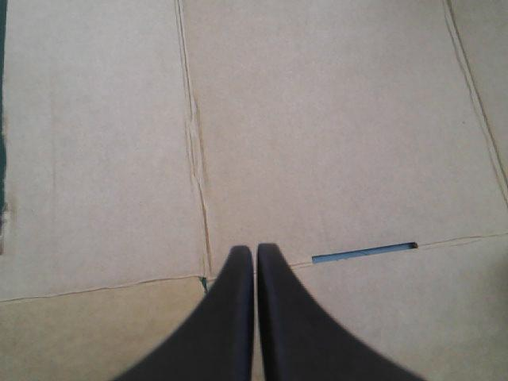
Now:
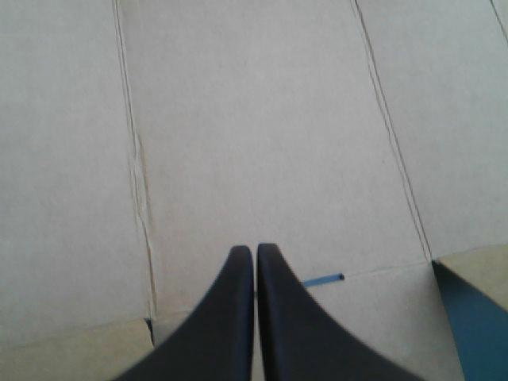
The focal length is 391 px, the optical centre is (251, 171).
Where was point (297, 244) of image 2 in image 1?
[363, 209]
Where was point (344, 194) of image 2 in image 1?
[416, 156]
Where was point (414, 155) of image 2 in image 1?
[500, 115]
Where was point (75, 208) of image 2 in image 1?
[132, 166]
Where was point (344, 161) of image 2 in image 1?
[416, 122]
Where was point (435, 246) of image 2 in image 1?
out of view
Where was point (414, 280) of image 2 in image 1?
[504, 254]
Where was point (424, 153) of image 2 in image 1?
out of view
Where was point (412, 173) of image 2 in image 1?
[498, 135]
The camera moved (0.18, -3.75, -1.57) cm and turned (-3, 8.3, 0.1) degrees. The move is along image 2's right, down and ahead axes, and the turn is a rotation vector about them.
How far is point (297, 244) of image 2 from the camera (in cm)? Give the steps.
Same point in image 1: (363, 209)
Lens distortion: small
With the camera's turn undone = (363, 209) rotated by (3, -8.3, -0.1) degrees = (303, 187)
Parallax in y = 187 − 244 = -57 px
Pixels from centre = 187 − 171 = 16 px
Depth = (focal length × move down − pixels from centre × move ahead) ÷ parallax = (391 × (-3.75) − 16 × (-1.57)) ÷ (-57) = (-1466.25 − (-25.12)) ÷ (-57) = -1441.13 ÷ (-57) = 25.3 cm
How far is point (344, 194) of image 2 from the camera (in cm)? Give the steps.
Same point in image 1: (416, 156)
Lens distortion: small
With the camera's turn undone = (416, 156) rotated by (3, -8.3, -0.1) degrees = (353, 136)
Parallax in y = 136 − 194 = -58 px
Pixels from centre = 136 − 171 = -35 px
Depth = (focal length × move down − pixels from centre × move ahead) ÷ parallax = (391 × (-3.75) − (-35) × (-1.57)) ÷ (-58) = (-1466.25 − 54.95) ÷ (-58) = -1521.2 ÷ (-58) = 26.2 cm
